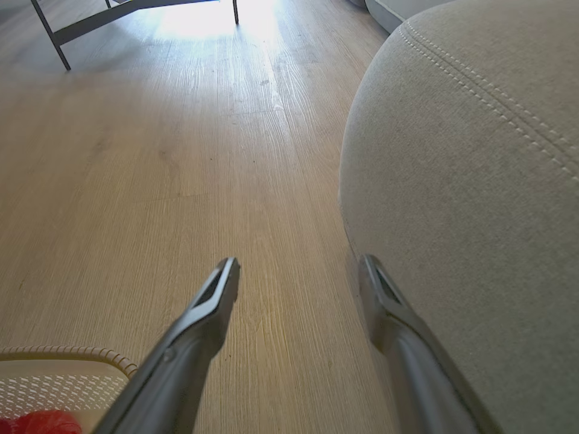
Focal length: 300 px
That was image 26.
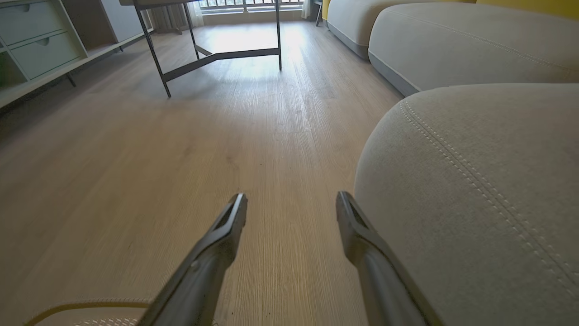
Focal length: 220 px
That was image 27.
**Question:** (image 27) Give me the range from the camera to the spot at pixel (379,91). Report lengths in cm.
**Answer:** 111.5 centimetres.

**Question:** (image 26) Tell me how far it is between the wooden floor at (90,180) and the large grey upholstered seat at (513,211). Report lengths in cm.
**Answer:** 74.9 centimetres.

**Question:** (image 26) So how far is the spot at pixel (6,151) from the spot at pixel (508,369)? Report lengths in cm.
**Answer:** 105.0 centimetres.

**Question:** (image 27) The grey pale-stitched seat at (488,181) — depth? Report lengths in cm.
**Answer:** 17.5 centimetres.

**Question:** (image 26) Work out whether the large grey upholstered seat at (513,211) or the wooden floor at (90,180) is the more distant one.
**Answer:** The wooden floor.

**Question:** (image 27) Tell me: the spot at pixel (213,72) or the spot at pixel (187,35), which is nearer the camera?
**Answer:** The spot at pixel (213,72).

